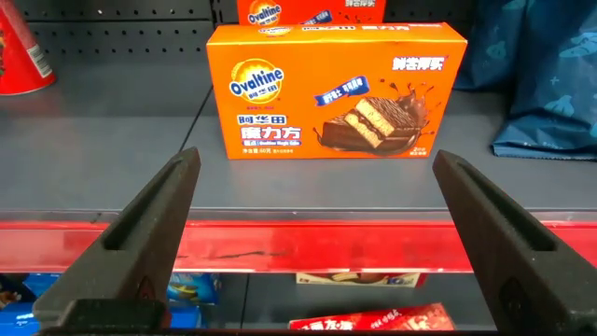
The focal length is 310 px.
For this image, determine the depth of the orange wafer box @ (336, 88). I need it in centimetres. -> Roughly 23.6 centimetres from the viewpoint.
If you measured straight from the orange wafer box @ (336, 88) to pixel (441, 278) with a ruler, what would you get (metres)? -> Close to 0.558 metres.
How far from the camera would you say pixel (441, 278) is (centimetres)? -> Its depth is about 62.8 centimetres.
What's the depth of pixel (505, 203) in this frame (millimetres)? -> Depth: 90 millimetres.
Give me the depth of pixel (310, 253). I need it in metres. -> Close to 0.234 metres.
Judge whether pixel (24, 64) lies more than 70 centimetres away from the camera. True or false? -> False.
